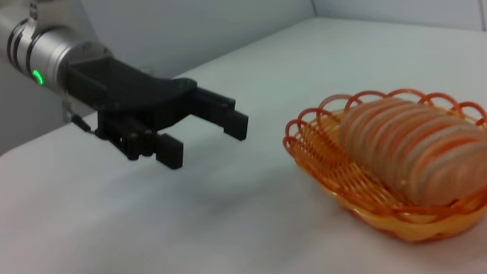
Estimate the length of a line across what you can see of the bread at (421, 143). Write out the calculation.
Actual size: about 6.1 cm
Opposite edges: (392, 190), (441, 112)
Size in pixels = sqrt((441 - 392)^2 + (190 - 112)^2) = 92 px
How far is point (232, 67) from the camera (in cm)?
81.0
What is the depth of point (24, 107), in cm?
101.5
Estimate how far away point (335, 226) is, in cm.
36.6
